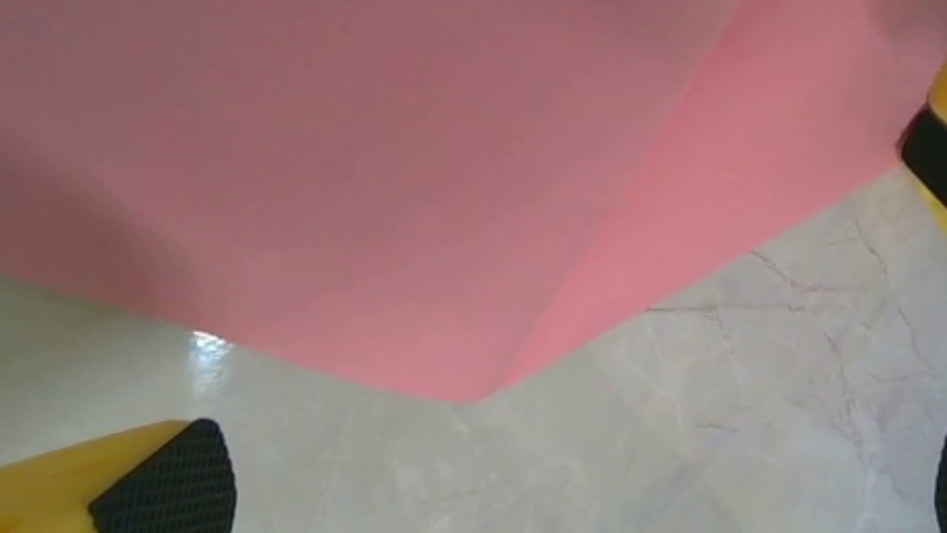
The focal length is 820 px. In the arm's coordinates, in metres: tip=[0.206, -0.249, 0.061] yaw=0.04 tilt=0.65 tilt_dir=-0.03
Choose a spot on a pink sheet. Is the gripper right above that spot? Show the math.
Pink sheet: at (427, 5)
Where the gripper would land: (403, 274)
Offset right in the picture ≈ 0.008 m
Offset up in the picture ≈ 0.042 m
Picture right, in the arm's axes = (cos(yaw), sin(yaw)) = (cos(0.04), sin(0.04)) = (0.999, 0.040)
Picture up, in the arm's axes = (-sin(yaw), cos(yaw)) = (-0.040, 0.999)
Move = offset right × picture right + offset up × picture up = 0.008 × (0.999, 0.040) + 0.042 × (-0.040, 0.999) = (0.006, 0.042) m
Goal = tip + move = (0.206, -0.249) + (0.006, 0.042) = (0.212, -0.207) m
Distance to move = √(0.006² + 0.042²) = 0.042 m
Lined up (within 0.02 m)? 0.042 ≥ 0.02, so no
